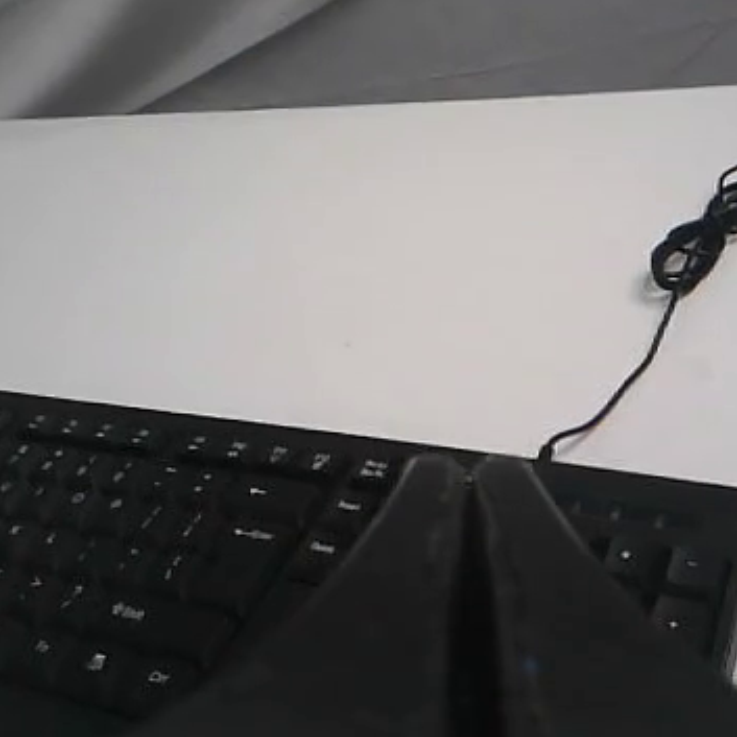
how far forward along the tool axis is the keyboard @ (x=21, y=568) relative to the finger tips
In cm, please. Answer in a sentence.
Projected onto the approach axis, the distance from the fingertips to the keyboard @ (x=21, y=568) comes to 21.3 centimeters.
Must the end effector translate rightward to align with the keyboard @ (x=21, y=568)? (yes/no)
No.
